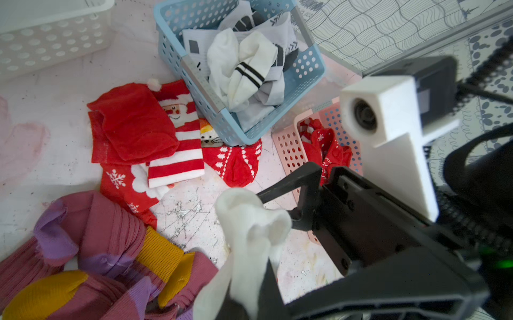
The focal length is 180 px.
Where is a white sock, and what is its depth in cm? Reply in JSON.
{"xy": [257, 49], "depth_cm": 29.2}
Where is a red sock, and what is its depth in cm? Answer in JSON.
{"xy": [234, 161], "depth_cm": 33.0}
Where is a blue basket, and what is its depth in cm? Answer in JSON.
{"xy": [179, 15], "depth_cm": 26.0}
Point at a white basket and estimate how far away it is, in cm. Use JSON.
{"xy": [50, 31], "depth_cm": 18.2}
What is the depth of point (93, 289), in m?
0.193
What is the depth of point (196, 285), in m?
0.282
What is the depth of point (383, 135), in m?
0.095
